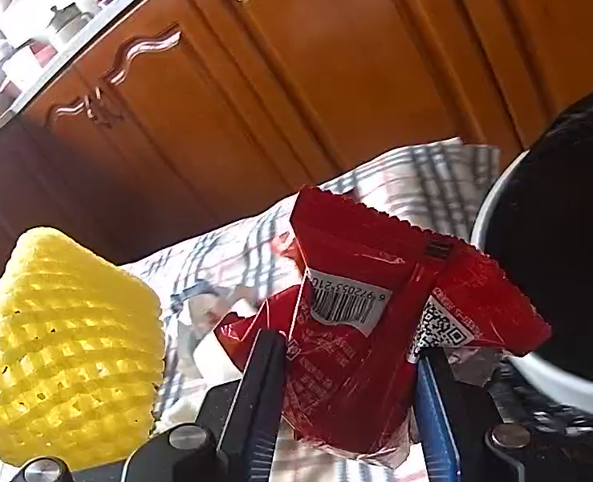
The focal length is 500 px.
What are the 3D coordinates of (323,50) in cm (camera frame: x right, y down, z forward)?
(4.5, -33.9, 83.6)

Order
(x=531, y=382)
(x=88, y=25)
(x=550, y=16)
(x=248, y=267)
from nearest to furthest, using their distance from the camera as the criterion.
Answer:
(x=531, y=382)
(x=248, y=267)
(x=550, y=16)
(x=88, y=25)

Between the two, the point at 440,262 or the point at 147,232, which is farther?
the point at 147,232

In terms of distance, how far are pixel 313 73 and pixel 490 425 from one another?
2.857 feet

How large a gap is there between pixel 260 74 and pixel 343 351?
88.1 cm

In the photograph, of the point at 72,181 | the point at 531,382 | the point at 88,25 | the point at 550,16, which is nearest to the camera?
the point at 531,382

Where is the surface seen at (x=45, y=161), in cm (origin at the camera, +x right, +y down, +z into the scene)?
(-83.2, -24.9, 146.6)

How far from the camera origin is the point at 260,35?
2.829 feet

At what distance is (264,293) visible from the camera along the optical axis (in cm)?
35.8

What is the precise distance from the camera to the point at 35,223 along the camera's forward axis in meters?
1.424

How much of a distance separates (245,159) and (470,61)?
1.850ft

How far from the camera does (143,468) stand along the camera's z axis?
0.071 m

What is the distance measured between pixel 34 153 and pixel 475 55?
135.2 centimetres

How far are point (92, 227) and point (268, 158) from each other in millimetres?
797

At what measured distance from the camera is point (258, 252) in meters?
0.403

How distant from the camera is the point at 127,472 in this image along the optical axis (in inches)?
2.74

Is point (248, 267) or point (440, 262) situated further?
point (248, 267)

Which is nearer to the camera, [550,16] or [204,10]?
[550,16]

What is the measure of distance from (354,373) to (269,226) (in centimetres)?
30.4

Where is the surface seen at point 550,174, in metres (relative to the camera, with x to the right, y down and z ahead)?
(0.145, -0.037, 0.254)

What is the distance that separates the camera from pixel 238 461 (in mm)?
78

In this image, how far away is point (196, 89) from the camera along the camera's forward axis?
3.345 ft

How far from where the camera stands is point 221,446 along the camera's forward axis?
0.081 metres
